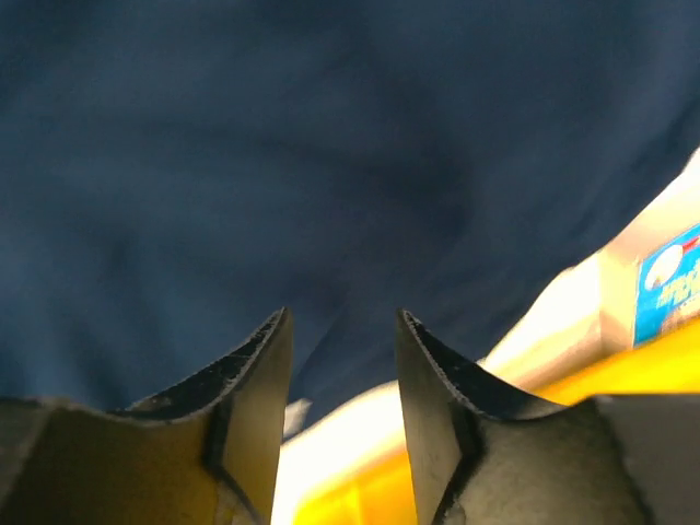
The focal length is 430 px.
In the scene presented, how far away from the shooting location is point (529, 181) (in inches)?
8.00

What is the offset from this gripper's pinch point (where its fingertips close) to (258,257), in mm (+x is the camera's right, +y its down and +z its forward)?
(-37, -23, 37)

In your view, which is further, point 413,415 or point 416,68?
point 416,68

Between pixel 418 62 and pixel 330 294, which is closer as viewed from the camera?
pixel 418 62

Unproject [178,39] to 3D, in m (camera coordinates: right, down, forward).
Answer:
(-0.056, -0.074, 0.140)

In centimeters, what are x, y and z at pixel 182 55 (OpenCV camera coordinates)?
(-5.6, -7.0, 14.2)

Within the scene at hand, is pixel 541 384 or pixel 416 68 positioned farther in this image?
pixel 541 384

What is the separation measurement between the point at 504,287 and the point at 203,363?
15.8 cm

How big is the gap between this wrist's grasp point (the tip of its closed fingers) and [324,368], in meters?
0.084

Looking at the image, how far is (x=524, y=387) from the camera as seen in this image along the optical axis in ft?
0.934

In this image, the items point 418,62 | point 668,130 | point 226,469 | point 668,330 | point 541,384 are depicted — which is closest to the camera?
point 226,469

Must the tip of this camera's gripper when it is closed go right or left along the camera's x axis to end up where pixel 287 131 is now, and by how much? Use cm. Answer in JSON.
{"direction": "left", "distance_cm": 2.1}

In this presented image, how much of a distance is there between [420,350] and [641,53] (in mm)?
166

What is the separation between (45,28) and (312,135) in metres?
0.089

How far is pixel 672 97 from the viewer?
7.42 inches

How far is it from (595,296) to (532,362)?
0.185ft

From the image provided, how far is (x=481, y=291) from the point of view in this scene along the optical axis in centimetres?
22.4

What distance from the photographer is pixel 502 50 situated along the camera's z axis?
169mm

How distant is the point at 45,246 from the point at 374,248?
0.132 metres

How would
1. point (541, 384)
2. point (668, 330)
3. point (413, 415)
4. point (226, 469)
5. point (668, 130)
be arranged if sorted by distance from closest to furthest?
1. point (226, 469)
2. point (413, 415)
3. point (668, 130)
4. point (668, 330)
5. point (541, 384)

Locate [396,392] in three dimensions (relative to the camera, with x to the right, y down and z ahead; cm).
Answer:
(2.9, 7.6, 25.4)

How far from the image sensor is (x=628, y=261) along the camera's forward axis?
8.82 inches

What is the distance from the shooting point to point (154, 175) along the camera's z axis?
15.8 centimetres

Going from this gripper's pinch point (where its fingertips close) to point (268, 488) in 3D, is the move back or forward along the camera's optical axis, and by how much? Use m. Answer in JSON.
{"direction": "back", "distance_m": 0.040}

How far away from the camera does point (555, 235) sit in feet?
0.718

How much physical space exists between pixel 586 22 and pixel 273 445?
0.635 ft

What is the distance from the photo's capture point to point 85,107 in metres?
0.142
